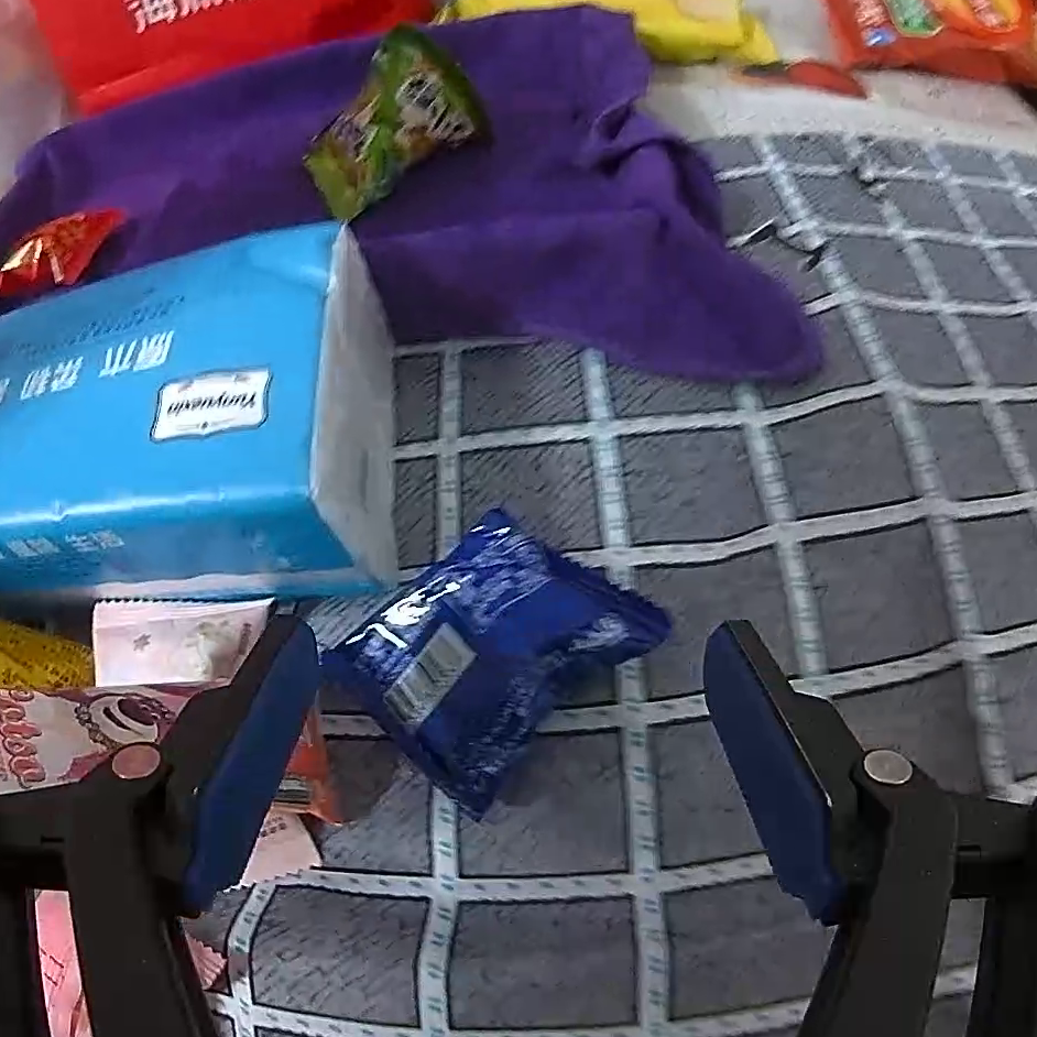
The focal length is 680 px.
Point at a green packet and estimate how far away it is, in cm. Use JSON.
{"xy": [413, 108], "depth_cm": 23.8}
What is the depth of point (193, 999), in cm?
4.2
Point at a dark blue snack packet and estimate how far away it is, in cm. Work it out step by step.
Pixel: (473, 650)
Edge pixels: (395, 742), (578, 564)
Apparent size = √((578 - 395)² + (742 - 564)²) = 255 px
Physical size ≈ 5.5 cm
Depth = focal length · physical size / apparent size = 680 · 5.5 / 255 = 14.7 cm
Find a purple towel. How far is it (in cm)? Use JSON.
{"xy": [578, 228], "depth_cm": 18.1}
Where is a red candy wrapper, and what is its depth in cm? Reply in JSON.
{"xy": [52, 258], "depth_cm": 25.0}
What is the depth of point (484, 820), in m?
0.133
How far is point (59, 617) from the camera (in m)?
0.161
